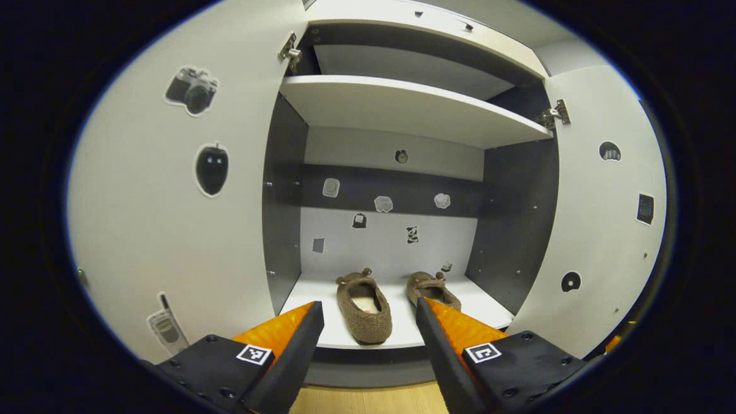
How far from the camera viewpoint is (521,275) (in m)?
0.329

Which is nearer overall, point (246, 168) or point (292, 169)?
point (246, 168)

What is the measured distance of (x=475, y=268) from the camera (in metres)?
0.521

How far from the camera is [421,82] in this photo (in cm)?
45.6

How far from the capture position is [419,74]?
1.355ft

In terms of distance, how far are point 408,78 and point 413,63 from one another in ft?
0.283

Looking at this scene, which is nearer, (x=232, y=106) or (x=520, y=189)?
(x=232, y=106)

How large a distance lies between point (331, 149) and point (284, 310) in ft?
1.485

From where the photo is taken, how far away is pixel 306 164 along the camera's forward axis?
509mm

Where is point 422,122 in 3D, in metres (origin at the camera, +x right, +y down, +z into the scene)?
(0.119, -0.212, 0.398)

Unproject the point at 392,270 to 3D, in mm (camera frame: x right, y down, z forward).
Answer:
(70, 208, 558)

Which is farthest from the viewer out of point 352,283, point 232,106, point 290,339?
point 352,283

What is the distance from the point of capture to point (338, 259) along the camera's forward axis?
54.0 centimetres

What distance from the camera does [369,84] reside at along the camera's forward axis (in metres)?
0.250

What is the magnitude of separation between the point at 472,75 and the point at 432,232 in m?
0.502

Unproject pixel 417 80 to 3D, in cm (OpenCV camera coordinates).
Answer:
(13.8, -40.1, 45.3)

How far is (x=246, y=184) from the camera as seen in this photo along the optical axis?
0.183 m

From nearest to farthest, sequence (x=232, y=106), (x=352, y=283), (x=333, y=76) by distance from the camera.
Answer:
(x=232, y=106) → (x=333, y=76) → (x=352, y=283)

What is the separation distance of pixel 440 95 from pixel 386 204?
34.7cm

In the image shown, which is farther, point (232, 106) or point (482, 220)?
point (482, 220)

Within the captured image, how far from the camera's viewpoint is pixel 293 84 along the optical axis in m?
0.248

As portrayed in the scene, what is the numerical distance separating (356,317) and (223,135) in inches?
12.30

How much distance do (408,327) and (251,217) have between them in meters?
0.347
